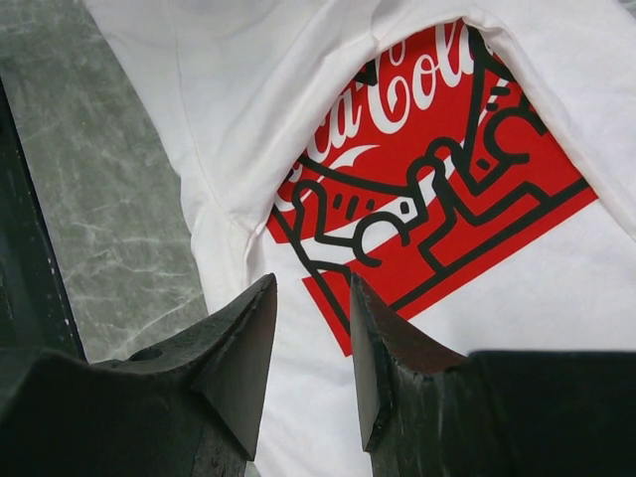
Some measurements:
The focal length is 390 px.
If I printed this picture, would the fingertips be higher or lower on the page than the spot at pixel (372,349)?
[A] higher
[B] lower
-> [A] higher
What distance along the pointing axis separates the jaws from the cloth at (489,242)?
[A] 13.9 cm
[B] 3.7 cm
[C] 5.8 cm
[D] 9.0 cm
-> [D] 9.0 cm
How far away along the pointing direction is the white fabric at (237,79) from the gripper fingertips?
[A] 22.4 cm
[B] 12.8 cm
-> [A] 22.4 cm
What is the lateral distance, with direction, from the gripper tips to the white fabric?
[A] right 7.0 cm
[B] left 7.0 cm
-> [B] left 7.0 cm
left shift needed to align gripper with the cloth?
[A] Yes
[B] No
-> [B] No
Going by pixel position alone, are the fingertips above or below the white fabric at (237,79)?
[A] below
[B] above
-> [A] below
